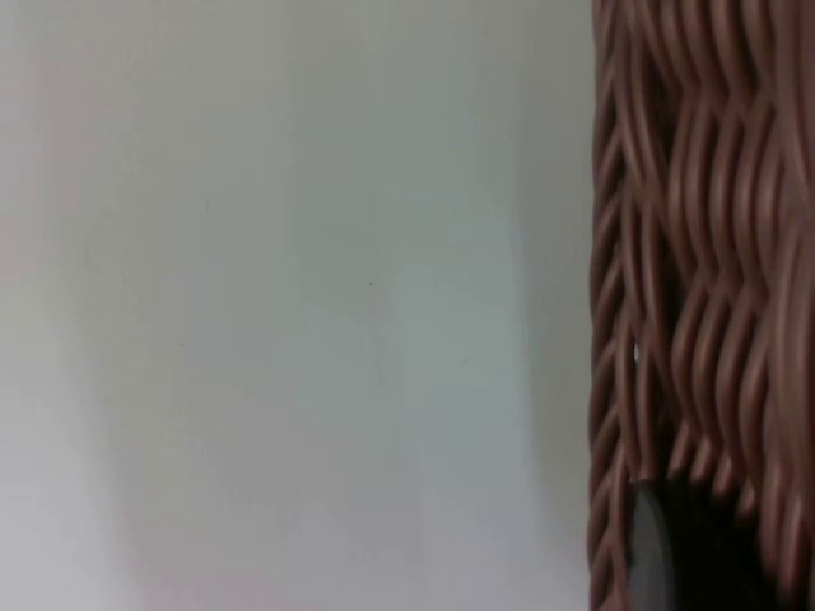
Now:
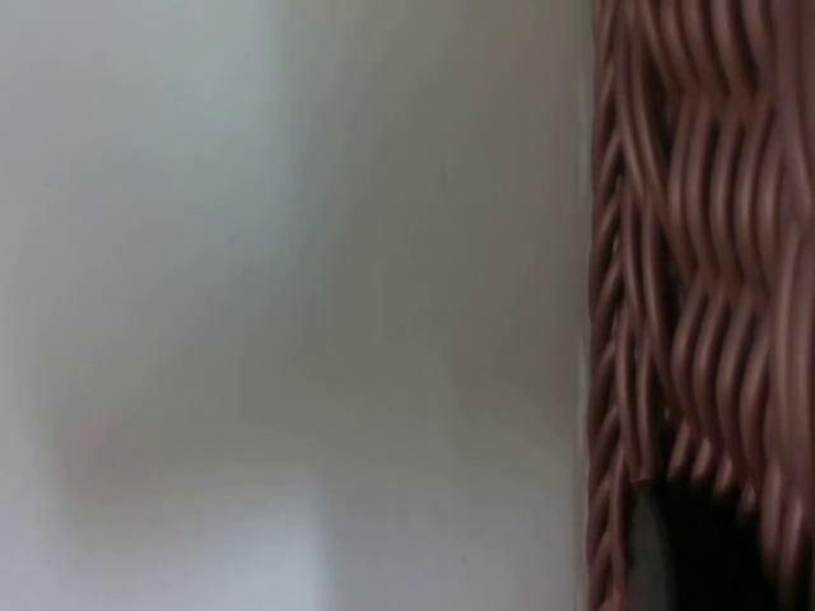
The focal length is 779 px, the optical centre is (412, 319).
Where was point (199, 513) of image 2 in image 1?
out of view
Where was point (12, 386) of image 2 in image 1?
out of view
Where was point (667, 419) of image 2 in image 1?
moved
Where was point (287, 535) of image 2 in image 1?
out of view
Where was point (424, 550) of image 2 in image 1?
out of view
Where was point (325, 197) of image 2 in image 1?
out of view
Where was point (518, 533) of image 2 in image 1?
out of view
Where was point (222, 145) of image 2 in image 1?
out of view
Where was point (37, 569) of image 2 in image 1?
out of view
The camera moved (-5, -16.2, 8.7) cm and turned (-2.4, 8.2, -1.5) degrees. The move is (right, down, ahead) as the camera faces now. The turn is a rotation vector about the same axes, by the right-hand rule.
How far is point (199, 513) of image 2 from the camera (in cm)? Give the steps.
Match in image 1: out of view, so can't triangulate
Depth by eye ≈ 12.0 cm
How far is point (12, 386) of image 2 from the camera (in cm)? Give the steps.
Match in image 1: out of view, so can't triangulate
Depth by eye ≈ 10.4 cm
